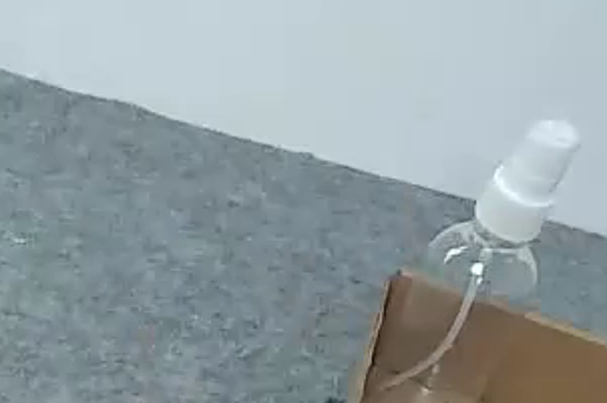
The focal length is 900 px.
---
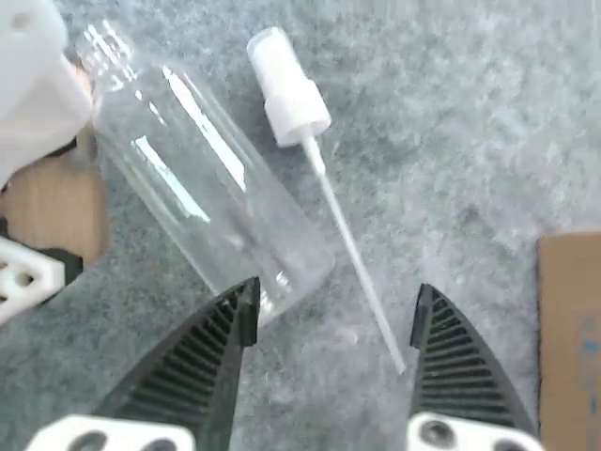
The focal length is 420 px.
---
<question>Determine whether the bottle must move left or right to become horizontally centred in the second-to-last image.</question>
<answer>left</answer>
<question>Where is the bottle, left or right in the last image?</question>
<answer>left</answer>
